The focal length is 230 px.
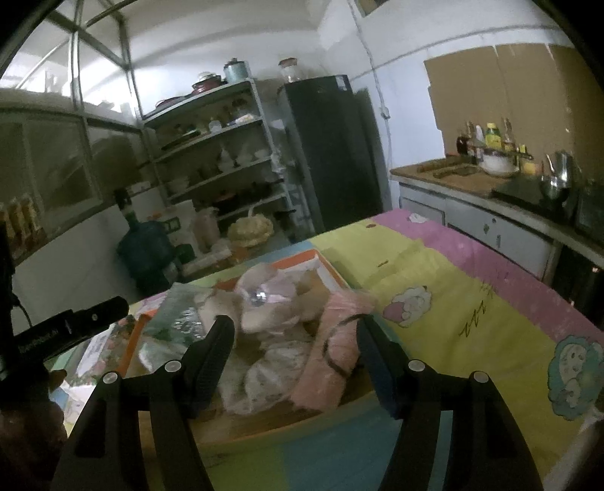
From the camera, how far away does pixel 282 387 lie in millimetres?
147

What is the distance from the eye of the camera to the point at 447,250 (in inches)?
11.26

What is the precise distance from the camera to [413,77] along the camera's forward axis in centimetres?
106.6

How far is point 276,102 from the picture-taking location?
190.1 cm

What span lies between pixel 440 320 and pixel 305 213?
215.8cm

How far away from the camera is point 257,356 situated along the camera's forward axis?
0.17m

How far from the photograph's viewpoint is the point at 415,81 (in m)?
1.07

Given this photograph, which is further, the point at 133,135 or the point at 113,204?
the point at 133,135

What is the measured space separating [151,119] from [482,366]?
225.7 centimetres

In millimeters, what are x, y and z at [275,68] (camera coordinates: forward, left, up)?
(1758, 216, 1908)

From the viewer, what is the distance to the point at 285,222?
2.04 m

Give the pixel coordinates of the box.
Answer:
(302,265)

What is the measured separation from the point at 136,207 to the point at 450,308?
157.5 centimetres

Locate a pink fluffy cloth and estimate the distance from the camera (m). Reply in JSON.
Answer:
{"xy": [332, 363], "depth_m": 0.135}

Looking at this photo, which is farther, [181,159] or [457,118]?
[181,159]

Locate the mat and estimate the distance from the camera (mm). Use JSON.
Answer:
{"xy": [472, 302], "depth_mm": 195}

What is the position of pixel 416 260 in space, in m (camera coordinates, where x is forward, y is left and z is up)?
(0.289, -0.163, -0.003)

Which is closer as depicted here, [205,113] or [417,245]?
[417,245]

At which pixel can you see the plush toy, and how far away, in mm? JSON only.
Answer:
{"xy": [264, 302], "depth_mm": 178}

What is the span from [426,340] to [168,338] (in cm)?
23.3

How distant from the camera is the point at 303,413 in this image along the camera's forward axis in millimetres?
158
